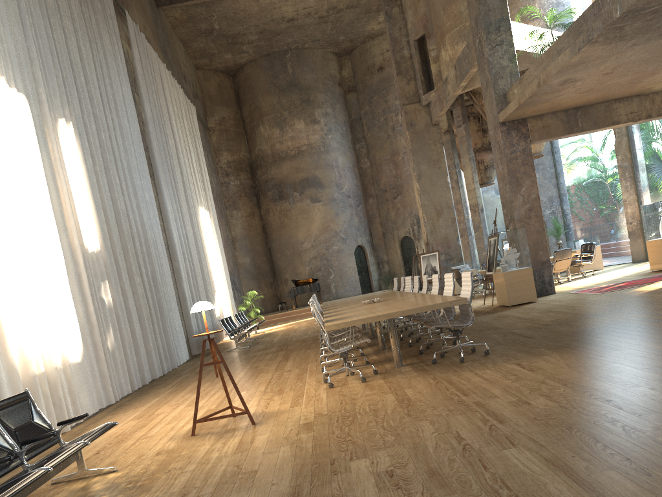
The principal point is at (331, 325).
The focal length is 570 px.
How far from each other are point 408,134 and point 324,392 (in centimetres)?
1466

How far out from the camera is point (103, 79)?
11088 millimetres

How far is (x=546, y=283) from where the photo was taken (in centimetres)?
1248

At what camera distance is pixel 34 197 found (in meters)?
7.33

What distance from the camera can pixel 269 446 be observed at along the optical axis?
184 inches

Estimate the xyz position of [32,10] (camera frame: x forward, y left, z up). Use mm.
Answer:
(8317, 4377, 4612)

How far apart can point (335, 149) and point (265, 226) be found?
15.9 ft

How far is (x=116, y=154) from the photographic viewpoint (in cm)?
1087

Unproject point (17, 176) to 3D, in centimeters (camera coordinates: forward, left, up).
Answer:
(698, 385, 182)

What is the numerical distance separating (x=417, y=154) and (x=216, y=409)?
14689 millimetres

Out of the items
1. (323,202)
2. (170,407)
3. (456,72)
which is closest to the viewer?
(170,407)

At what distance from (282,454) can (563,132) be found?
10837 mm

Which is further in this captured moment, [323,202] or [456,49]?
[323,202]

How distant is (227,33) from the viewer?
22.4m

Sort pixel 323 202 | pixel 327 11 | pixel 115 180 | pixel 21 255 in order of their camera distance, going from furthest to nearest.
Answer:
1. pixel 323 202
2. pixel 327 11
3. pixel 115 180
4. pixel 21 255

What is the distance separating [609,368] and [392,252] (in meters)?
22.5

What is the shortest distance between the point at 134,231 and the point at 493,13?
28.7ft

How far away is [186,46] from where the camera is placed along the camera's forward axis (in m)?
22.8

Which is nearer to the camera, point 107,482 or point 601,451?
point 601,451

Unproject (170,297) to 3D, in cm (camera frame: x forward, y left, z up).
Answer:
(1294, 364, 64)

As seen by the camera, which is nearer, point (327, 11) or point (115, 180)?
point (115, 180)

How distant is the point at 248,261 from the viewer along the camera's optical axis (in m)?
26.2

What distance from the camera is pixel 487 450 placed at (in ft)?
11.7
